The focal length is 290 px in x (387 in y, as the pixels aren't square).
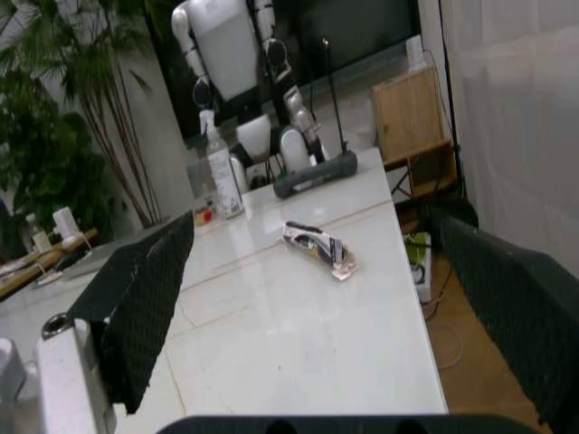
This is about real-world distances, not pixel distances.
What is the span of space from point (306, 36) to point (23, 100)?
7.552ft

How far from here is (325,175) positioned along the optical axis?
0.735 metres

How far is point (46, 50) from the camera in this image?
206.9 centimetres

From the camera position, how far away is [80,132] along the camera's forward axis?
8.548ft

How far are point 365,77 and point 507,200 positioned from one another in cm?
132.8

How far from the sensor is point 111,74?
2512mm

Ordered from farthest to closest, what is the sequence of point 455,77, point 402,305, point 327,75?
point 327,75
point 455,77
point 402,305

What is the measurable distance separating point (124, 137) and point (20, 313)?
2.143 metres

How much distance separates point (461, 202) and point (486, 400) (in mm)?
1061

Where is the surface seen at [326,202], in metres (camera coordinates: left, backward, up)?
(-0.084, -0.632, 0.023)

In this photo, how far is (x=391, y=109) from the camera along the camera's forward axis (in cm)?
204.7

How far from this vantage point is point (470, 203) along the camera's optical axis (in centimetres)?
173.6

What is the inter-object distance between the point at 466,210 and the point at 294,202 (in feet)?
4.894

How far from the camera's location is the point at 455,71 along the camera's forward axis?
1584 mm

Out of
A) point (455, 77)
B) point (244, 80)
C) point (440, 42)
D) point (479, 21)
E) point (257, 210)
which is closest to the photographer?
point (257, 210)

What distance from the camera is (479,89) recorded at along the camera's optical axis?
1.333 meters

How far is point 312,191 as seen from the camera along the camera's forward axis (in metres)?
0.735

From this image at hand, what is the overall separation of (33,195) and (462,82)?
3301mm

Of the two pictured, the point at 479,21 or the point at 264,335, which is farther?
the point at 479,21

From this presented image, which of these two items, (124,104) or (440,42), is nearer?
(440,42)

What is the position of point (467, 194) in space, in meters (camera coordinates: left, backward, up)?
(-1.113, -1.799, 0.104)

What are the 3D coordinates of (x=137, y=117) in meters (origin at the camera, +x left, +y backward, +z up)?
(1.454, -2.818, 0.721)
